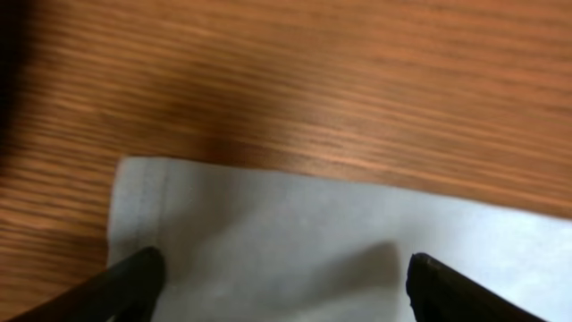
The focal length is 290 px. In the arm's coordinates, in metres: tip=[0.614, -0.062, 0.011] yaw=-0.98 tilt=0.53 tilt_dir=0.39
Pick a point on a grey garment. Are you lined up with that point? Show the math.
Grey garment: at (287, 246)
Where the gripper would land: (281, 257)
Offset right in the picture ≈ 0.002 m
Offset up in the picture ≈ 0.003 m
Picture right, in the arm's axes = (cos(yaw), sin(yaw)) = (cos(-0.98), sin(-0.98)) = (0.557, -0.830)
Picture up, in the arm's axes = (-sin(yaw), cos(yaw)) = (0.830, 0.557)
Move = offset right * picture right + offset up * picture up = 0.002 * (0.557, -0.830) + 0.003 * (0.830, 0.557) = (0.004, 0.000) m
New position = tip + move = (0.614, -0.062) + (0.004, 0.000) = (0.618, -0.062) m
Distance to move = sqrt(0.004^2 + 0.000^2) = 0.004 m
Lined up (within 0.02 m)? 0.004 < 0.02, so yes
